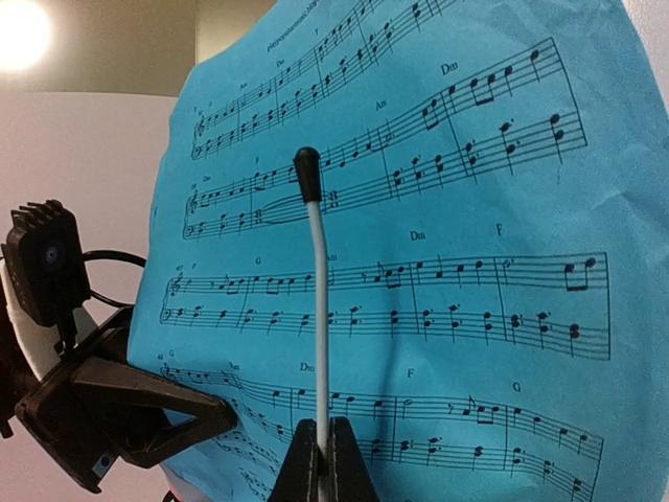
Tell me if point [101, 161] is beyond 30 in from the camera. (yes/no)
no

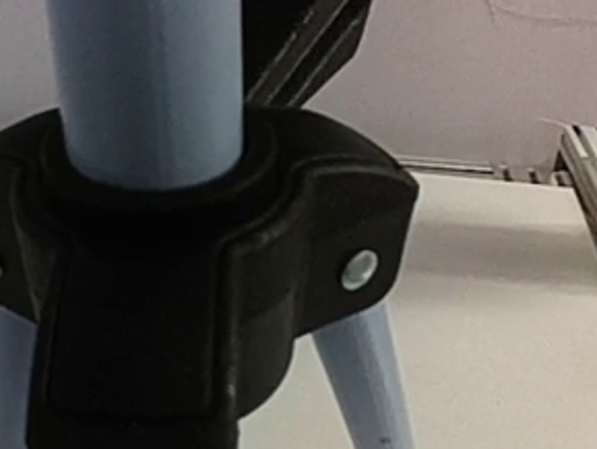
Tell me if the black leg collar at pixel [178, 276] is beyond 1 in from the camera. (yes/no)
yes

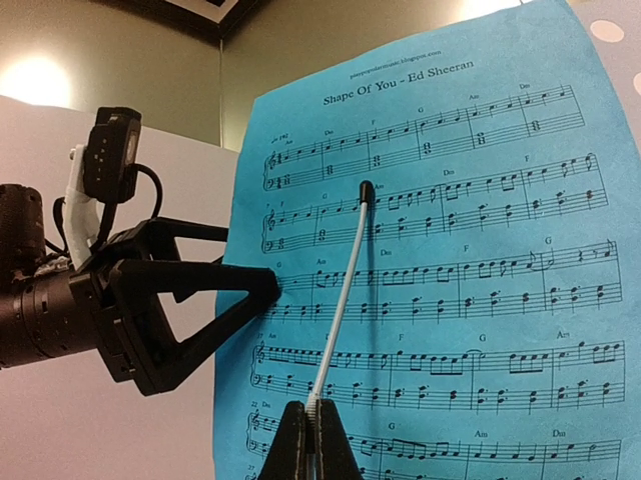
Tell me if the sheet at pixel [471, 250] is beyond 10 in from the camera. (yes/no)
no

